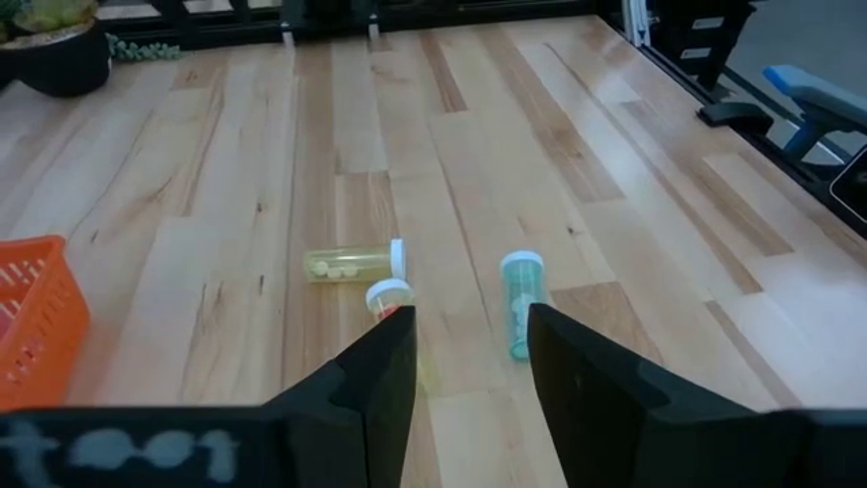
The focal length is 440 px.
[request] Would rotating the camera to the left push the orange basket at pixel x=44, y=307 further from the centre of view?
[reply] No
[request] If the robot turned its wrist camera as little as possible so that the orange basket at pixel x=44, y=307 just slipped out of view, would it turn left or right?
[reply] Right
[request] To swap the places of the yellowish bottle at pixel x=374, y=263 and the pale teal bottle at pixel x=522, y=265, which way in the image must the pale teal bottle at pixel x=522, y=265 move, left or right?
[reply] Left
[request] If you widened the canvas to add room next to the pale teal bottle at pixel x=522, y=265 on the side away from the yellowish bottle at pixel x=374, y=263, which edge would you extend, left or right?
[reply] Right
